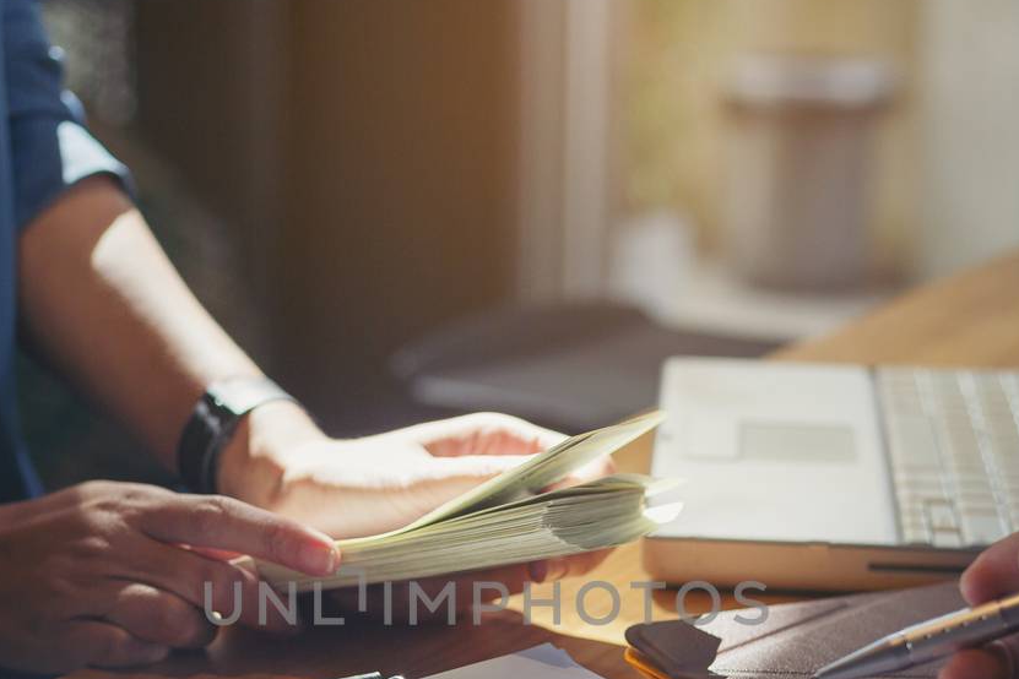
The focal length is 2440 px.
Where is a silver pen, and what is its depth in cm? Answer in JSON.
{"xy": [1011, 614], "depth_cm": 66.5}
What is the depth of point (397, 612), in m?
0.83
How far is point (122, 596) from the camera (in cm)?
80.1
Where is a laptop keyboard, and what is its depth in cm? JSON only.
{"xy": [1014, 454], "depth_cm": 95.1}
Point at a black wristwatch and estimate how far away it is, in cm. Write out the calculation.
Pixel: (220, 427)
Edge pixels: (180, 477), (256, 375)
Size in the image = sqrt((256 - 180)^2 + (477 - 375)^2) = 127 px
Physical size ≈ 5.0 cm
Distance = focal length * physical size / size in the image = 2440 * 5.0 / 127 = 96.1 cm
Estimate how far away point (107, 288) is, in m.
1.04
